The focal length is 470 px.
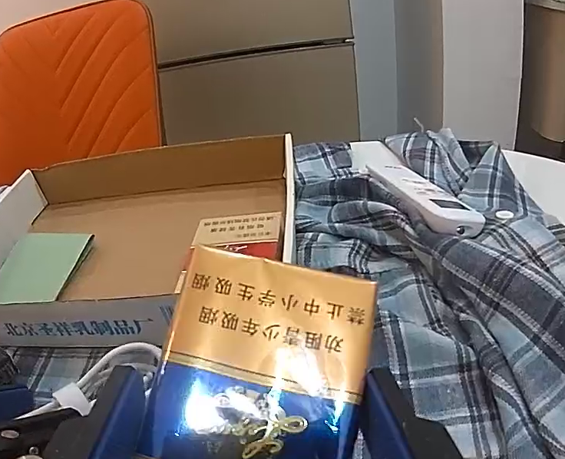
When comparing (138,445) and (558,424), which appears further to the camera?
(558,424)

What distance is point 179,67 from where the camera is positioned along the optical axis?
3.369 ft

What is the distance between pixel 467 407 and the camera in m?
0.201

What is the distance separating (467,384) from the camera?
0.699 feet

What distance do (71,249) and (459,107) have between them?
1.124m

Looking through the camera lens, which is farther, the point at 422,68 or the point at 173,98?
the point at 422,68

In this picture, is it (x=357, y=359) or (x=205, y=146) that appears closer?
(x=357, y=359)

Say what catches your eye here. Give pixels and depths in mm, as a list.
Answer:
- white remote (424, 196): 308 mm
- gold-and-blue cigarette pack (248, 418): 107 mm
- orange chair (71, 87): 629 mm

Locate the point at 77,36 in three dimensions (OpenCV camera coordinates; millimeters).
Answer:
(-293, -286, 601)

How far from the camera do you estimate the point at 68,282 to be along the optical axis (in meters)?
0.304

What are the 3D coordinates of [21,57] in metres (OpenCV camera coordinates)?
(-0.408, -0.282, 0.634)

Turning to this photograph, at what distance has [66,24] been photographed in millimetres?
602

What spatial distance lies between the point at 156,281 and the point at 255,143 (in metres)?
0.143

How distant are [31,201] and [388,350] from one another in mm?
330

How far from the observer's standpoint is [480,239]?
0.262 m

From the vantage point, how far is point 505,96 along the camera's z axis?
116.5 cm

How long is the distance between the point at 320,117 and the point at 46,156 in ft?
2.142

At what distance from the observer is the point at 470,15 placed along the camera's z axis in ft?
3.438
